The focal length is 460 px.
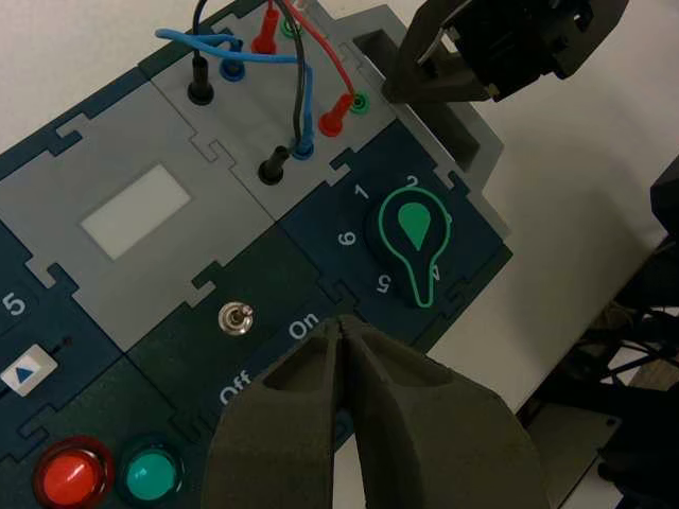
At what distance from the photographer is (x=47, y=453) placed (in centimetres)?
19.9

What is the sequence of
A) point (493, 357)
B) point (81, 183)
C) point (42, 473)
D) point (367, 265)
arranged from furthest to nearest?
1. point (493, 357)
2. point (367, 265)
3. point (81, 183)
4. point (42, 473)

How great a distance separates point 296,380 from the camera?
92 mm

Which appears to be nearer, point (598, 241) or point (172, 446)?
point (172, 446)

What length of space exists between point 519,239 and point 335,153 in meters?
0.144

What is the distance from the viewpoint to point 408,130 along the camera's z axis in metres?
0.283

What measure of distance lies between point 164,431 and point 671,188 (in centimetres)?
35.1

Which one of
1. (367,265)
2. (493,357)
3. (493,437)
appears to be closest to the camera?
(493,437)

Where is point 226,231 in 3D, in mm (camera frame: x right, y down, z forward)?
(-60, -12, 240)

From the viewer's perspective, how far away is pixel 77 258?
0.215 metres

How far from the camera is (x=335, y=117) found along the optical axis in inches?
10.23

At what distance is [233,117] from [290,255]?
8.2 centimetres

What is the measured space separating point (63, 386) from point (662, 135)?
45.5 centimetres

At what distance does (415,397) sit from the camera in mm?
84

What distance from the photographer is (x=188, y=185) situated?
23.7 centimetres

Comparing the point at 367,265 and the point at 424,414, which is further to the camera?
the point at 367,265

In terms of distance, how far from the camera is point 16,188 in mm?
211

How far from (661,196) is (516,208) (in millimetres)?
100

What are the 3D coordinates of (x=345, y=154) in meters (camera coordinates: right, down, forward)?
(0.003, -0.058, 0.267)

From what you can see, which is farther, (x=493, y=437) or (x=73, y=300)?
(x=73, y=300)

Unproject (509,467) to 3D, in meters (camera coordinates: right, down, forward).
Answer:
(0.026, 0.032, 0.071)

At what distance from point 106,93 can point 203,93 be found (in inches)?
1.94

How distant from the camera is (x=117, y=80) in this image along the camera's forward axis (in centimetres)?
23.3
